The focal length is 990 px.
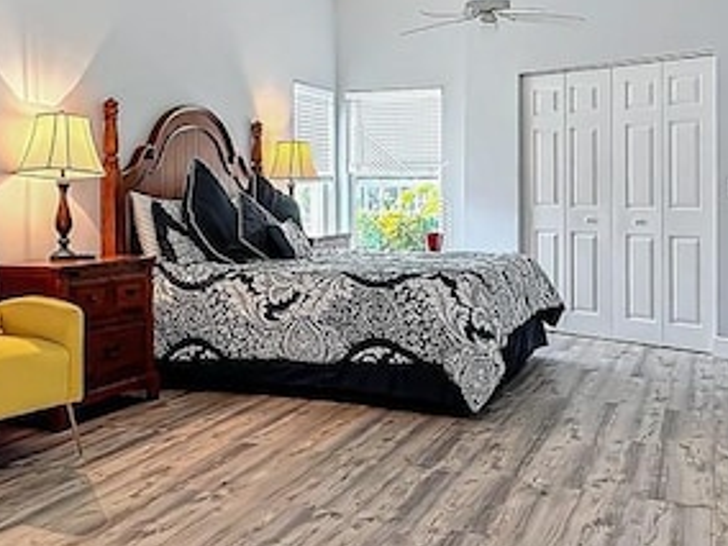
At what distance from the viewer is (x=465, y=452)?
4.29m

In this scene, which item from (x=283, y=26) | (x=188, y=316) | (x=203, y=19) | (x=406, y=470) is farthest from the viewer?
(x=283, y=26)

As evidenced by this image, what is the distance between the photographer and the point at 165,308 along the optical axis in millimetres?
5398

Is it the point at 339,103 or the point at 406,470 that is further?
the point at 339,103

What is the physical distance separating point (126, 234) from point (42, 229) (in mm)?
648

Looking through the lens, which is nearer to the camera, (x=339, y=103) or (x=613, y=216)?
(x=613, y=216)

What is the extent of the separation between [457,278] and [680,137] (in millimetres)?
2759

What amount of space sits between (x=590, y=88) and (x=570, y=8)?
1.99 ft

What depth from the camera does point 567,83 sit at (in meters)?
7.51

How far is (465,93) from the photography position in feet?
26.5

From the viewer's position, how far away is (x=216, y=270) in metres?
5.41

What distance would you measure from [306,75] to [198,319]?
11.1 feet

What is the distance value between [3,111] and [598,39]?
4.41 meters

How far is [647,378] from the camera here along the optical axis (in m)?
5.99

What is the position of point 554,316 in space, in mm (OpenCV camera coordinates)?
(1174, 254, 6356)

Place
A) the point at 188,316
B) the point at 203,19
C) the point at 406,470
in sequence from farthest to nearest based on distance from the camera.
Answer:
the point at 203,19 > the point at 188,316 > the point at 406,470

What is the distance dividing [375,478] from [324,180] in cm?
469

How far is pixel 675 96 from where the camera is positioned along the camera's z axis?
22.9 ft

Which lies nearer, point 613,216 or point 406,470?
point 406,470

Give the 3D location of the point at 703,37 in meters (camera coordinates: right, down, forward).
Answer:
(2.25, -1.59, 6.71)

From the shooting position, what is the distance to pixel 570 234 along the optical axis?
761 cm

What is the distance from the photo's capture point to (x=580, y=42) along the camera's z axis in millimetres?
7305

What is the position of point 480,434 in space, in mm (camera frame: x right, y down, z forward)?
(510, 710, 4589)
